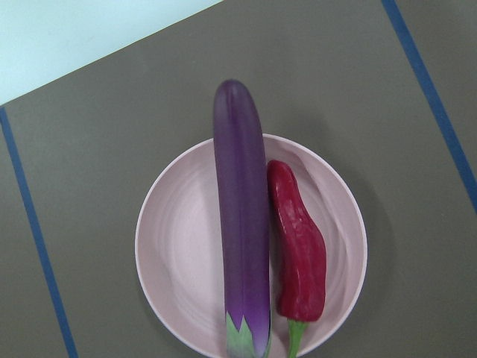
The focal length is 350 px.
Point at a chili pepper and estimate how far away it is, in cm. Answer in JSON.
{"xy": [302, 242], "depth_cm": 28.3}
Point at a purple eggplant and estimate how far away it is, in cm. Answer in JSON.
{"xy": [241, 164], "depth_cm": 27.6}
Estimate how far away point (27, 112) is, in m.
0.384
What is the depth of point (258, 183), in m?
0.278
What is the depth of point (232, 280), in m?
0.281
